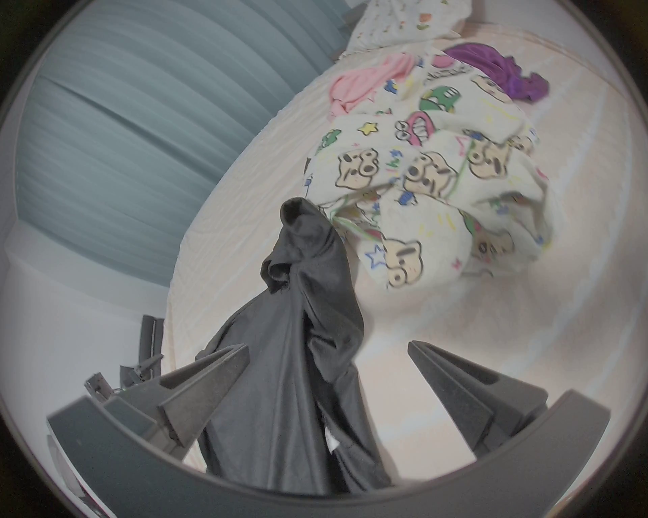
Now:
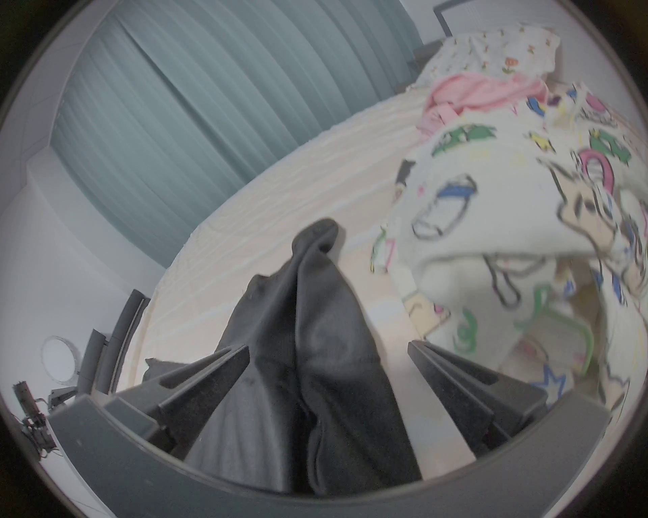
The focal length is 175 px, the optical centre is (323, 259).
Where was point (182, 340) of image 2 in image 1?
[210, 313]
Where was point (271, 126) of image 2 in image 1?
[223, 125]
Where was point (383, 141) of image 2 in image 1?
[312, 129]
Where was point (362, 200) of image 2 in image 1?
[298, 184]
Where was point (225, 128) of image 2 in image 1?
[181, 139]
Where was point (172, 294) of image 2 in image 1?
[187, 294]
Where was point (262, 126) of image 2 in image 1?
[215, 127]
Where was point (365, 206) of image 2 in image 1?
[299, 188]
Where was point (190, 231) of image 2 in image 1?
[177, 243]
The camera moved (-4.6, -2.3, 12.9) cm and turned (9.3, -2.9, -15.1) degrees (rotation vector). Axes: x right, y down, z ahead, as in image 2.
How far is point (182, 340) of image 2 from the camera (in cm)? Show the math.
Same point in image 1: (210, 313)
Lens distortion: too large to triangulate
Depth by eye ≈ 23.3 cm
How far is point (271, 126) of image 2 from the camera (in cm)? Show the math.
Same point in image 1: (223, 125)
Lens distortion: too large to triangulate
Depth by eye ≈ 96.6 cm
